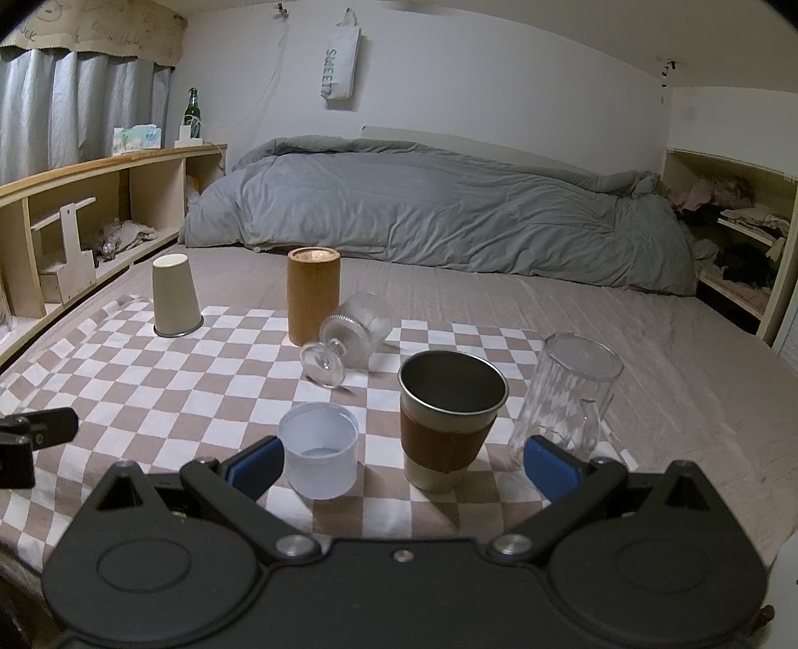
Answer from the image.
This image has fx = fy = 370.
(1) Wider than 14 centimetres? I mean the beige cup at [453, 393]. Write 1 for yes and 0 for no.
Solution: 0
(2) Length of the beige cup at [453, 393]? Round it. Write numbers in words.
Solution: eleven centimetres
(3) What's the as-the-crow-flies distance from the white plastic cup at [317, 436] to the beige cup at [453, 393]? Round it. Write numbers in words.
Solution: twelve centimetres
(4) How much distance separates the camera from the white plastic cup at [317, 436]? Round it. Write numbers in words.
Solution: thirty-one centimetres
